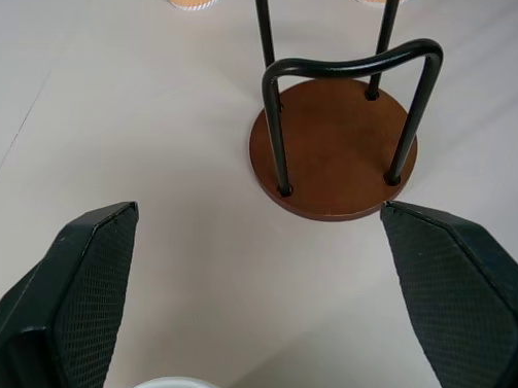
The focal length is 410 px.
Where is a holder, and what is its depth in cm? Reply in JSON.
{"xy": [338, 127], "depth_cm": 26.1}
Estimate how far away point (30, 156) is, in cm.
31.4
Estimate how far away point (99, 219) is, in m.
0.084
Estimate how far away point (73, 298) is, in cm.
6.6
